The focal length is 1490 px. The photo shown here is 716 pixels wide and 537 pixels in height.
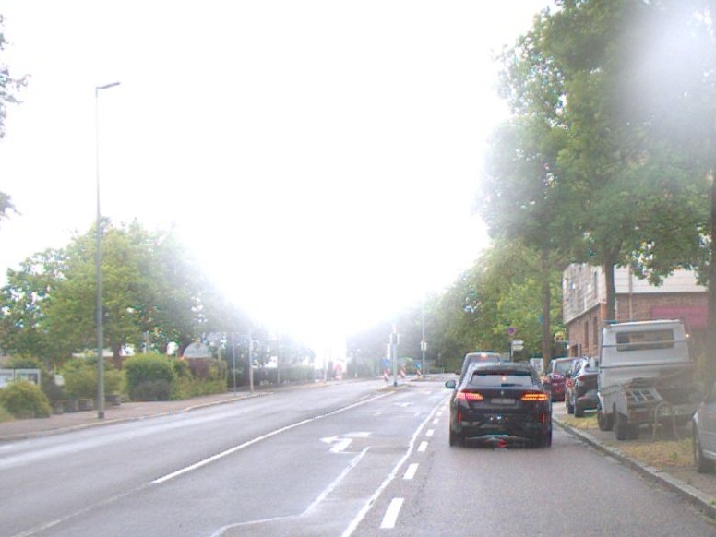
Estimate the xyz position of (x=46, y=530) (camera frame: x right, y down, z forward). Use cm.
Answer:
(-286, 232, 1421)

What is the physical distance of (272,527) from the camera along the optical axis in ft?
46.2

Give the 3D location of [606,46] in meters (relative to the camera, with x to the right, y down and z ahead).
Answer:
(3.94, -3.36, 23.58)

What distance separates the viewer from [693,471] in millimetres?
18774

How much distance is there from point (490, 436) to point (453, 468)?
5.05 metres

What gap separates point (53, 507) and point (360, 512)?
347cm

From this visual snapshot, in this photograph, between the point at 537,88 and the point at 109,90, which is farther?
the point at 109,90

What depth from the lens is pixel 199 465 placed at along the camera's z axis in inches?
901

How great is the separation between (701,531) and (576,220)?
19727mm

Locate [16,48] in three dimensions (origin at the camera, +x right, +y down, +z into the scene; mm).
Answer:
(-8345, -5139, 38748)

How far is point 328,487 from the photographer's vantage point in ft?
60.4

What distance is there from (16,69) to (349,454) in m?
17.3

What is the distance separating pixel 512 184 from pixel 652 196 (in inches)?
123

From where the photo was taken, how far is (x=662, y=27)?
20.2 metres

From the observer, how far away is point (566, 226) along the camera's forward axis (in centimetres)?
3277

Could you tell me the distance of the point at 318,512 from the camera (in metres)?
15.4

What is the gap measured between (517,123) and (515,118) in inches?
32.7

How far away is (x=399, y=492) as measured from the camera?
17795 mm

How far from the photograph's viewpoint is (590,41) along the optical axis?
2261cm
